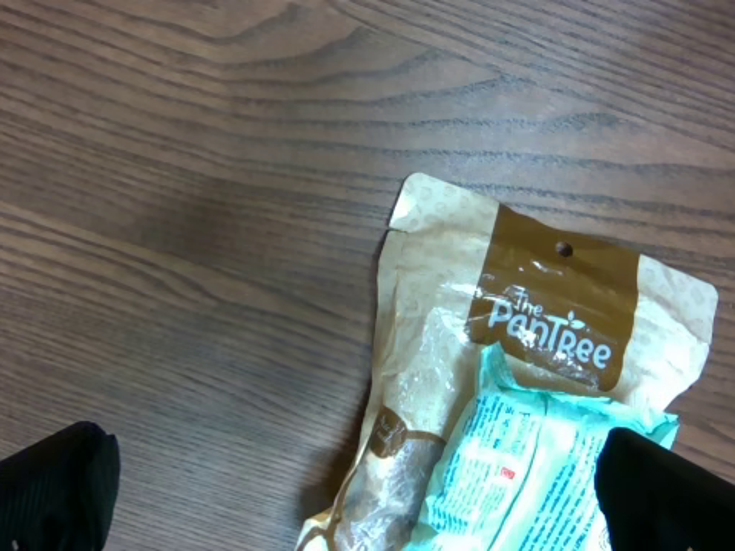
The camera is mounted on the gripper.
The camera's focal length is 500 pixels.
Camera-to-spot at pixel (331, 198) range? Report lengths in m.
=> approx. 0.226 m
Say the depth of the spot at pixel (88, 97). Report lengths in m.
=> approx. 0.215 m
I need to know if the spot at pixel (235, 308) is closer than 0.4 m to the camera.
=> yes
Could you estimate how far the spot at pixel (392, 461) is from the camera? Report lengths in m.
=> approx. 0.217 m
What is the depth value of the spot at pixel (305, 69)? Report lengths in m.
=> approx. 0.215 m
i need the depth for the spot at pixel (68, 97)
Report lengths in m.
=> approx. 0.214 m
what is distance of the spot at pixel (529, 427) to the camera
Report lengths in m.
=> approx. 0.190 m
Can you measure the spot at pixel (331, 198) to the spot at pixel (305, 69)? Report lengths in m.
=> approx. 0.056 m
